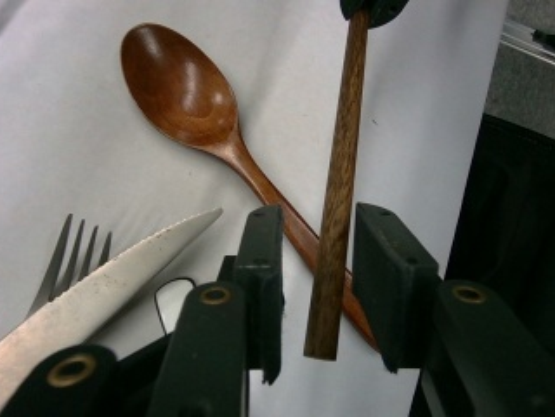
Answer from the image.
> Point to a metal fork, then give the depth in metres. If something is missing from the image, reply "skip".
(47, 277), 0.156 m
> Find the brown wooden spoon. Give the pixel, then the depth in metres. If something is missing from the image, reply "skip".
(179, 92), 0.170 m
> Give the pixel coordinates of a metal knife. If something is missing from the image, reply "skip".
(94, 301)
